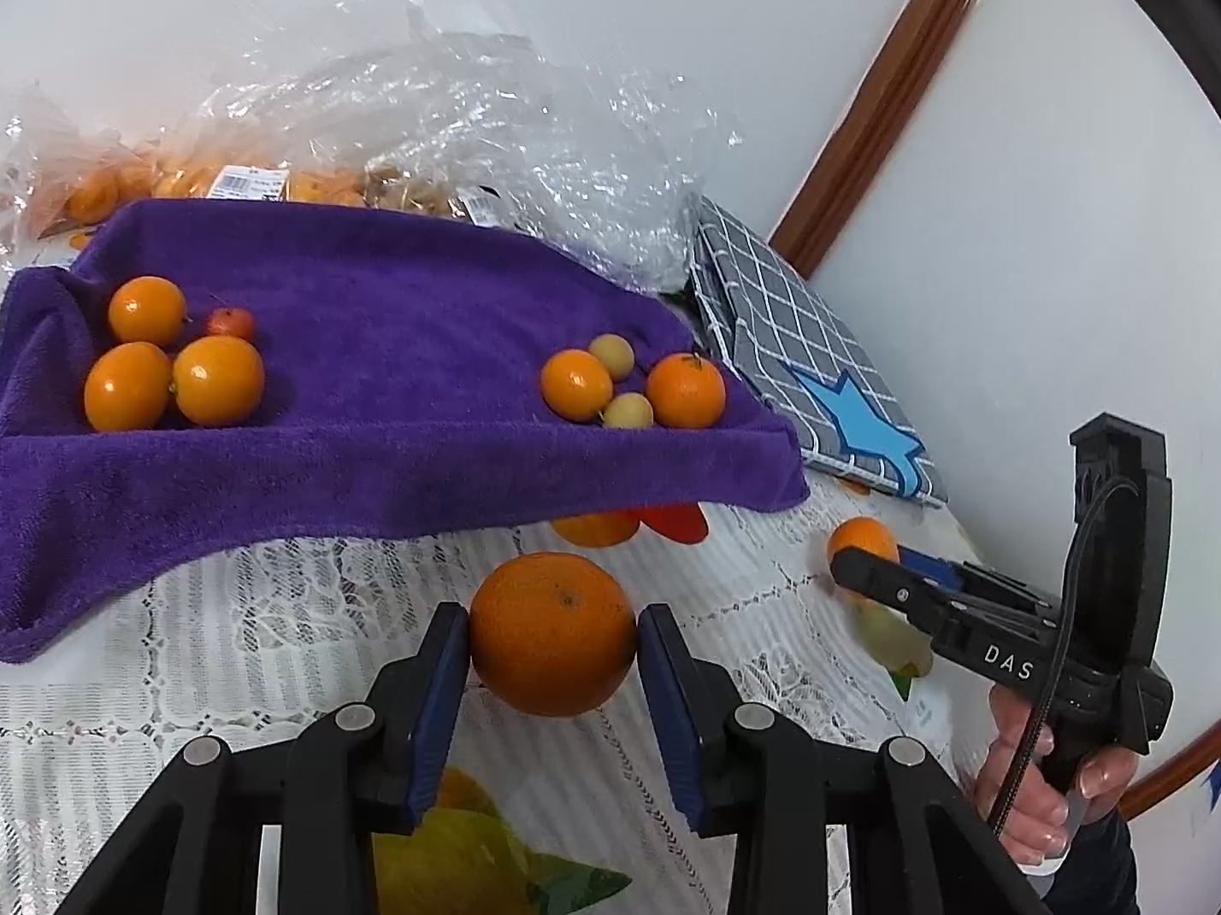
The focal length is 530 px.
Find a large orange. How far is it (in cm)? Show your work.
Position in the image: (687, 390)
Edge pixels: (645, 391), (725, 391)
Size in pixels = 725 - 645 = 80 px
Real size ≈ 4.2 cm
Depth = focal length · real size / size in pixels = 530 · 4.2 / 80 = 27.8 cm
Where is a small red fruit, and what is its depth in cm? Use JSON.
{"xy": [226, 320], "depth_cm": 17.2}
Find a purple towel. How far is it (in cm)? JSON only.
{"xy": [406, 339], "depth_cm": 23.9}
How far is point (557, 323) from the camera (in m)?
0.314
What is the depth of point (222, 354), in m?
0.146
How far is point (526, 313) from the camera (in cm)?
30.7
